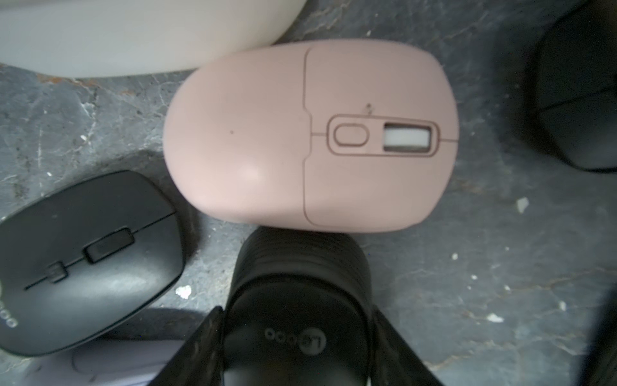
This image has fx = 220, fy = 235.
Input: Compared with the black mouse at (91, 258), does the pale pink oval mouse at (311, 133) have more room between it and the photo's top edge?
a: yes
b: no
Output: b
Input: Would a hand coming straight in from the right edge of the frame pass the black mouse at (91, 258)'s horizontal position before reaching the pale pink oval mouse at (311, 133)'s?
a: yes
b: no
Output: b
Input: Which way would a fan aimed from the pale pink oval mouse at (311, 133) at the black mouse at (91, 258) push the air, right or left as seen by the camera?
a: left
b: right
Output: a
